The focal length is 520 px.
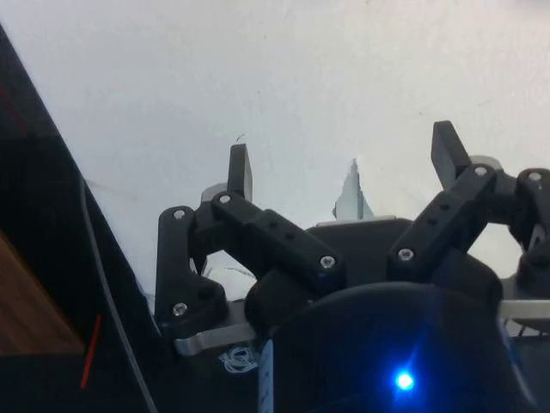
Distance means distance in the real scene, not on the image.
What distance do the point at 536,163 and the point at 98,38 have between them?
568mm

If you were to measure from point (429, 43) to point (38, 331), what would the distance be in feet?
3.49

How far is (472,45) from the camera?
1.887ft

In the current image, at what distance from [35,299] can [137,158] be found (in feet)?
1.92

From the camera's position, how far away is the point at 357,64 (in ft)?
1.95

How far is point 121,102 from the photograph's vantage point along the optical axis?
0.64m

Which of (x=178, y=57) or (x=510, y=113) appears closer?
(x=178, y=57)

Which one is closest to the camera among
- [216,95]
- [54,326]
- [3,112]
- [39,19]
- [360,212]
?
[39,19]

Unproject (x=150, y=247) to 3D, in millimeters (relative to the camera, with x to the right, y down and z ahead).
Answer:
(-203, 51, 844)

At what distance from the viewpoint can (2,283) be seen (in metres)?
1.07

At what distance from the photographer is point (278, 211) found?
0.78 meters

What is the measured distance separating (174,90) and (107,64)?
78 mm

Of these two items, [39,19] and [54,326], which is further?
[54,326]

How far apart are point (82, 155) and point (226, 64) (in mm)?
244

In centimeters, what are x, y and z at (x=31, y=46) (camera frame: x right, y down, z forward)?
(-27.0, -18.6, 58.0)

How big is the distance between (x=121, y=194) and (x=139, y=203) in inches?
1.13

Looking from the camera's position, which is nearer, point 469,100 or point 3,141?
point 469,100

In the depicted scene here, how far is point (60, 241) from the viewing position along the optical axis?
4.821 ft

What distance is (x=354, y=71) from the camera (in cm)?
60.0

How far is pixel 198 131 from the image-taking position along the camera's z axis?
2.186 ft

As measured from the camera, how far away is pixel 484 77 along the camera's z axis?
0.61m

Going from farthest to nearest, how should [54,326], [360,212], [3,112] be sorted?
1. [3,112]
2. [54,326]
3. [360,212]

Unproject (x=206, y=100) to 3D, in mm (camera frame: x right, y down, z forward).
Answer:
(-84, -139, 631)
